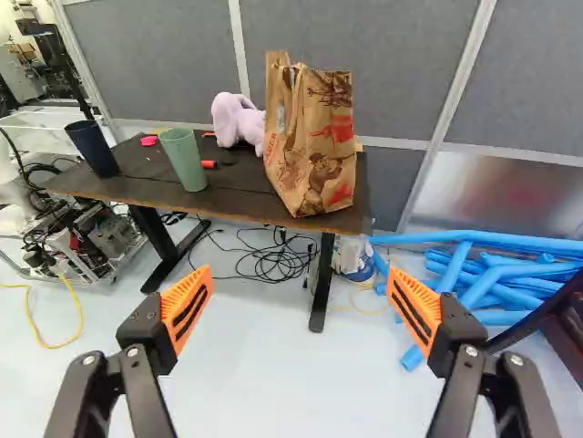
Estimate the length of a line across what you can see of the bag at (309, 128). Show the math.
Physical span ≈ 30.2 cm
Edges: (309, 68), (309, 214)
Span in pixels = 214 − 68 = 146 px
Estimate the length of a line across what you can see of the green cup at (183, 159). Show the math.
Physical span ≈ 8.0 cm
Edges: (172, 165), (198, 152)
Span in pixels = √((198 − 172)² + (165 − 152)²) = 29 px
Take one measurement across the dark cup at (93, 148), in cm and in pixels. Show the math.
Physical span ≈ 8.1 cm
Edges: (83, 155), (105, 141)
Span in pixels = √((105 − 83)² + (155 − 141)²) = 26 px
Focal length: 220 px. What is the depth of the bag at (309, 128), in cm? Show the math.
Distance = focal length × physical span / span in pixels = 220 × 30.2 / 146 = 45.5 cm
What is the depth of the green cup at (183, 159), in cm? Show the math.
Distance = focal length × physical span / span in pixels = 220 × 8.0 / 29 = 60.7 cm
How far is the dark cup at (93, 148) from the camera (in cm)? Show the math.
Distance = focal length × physical span / span in pixels = 220 × 8.1 / 26 = 68.5 cm
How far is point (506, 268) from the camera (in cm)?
99.9
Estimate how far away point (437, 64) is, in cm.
78.7
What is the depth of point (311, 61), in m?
0.862
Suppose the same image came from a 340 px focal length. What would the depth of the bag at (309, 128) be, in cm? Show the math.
Distance = focal length × physical span / span in pixels = 340 × 30.2 / 146 = 70.3 cm
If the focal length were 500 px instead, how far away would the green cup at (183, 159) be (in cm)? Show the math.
Distance = focal length × physical span / span in pixels = 500 × 8.0 / 29 = 137.9 cm
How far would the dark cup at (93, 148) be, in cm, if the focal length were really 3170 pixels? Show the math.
Distance = focal length × physical span / span in pixels = 3170 × 8.1 / 26 = 987.6 cm
